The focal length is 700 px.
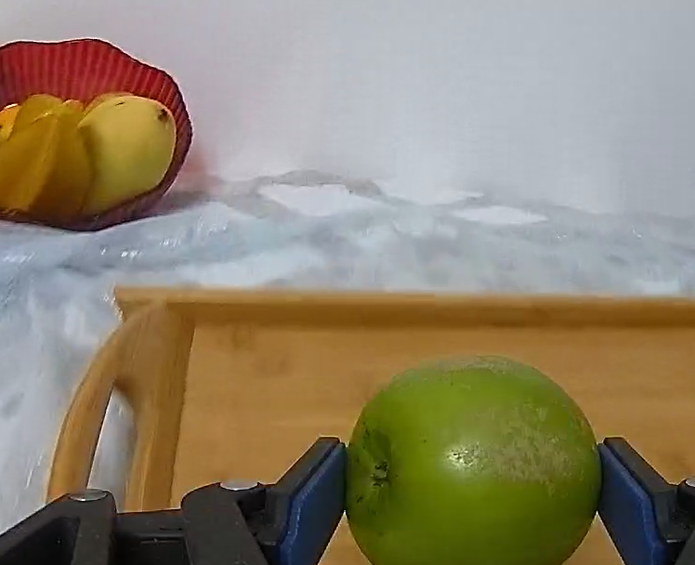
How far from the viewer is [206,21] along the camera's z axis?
0.629 m

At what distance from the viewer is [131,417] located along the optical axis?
29.0 centimetres

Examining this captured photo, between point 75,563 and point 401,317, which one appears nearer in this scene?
point 75,563

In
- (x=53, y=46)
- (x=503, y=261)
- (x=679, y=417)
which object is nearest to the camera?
(x=679, y=417)

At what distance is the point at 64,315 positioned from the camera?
1.203 ft

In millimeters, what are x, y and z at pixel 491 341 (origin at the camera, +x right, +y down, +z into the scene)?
(76, 32, 365)

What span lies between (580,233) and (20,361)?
0.441 m

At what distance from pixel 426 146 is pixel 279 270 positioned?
30.3 centimetres

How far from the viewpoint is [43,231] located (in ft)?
1.347

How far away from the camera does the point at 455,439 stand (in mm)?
130

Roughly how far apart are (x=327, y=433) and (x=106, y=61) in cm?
44.5

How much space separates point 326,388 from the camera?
1.052ft

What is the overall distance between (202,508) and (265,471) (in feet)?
0.579

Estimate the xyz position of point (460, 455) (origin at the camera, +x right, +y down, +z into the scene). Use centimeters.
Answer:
(2.1, 3.3, 12.8)

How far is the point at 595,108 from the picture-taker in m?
0.674

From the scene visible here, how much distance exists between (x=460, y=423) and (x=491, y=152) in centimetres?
59.9

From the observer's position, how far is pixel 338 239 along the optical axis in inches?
19.64

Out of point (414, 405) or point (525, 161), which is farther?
point (525, 161)

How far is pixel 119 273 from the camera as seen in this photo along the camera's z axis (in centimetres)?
41.1

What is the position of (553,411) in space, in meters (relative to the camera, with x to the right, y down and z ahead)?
(0.042, 0.027, 0.136)

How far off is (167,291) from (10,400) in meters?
0.100

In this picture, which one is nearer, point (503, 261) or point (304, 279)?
point (304, 279)

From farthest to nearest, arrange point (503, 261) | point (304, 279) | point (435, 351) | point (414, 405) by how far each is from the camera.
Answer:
point (503, 261)
point (304, 279)
point (435, 351)
point (414, 405)
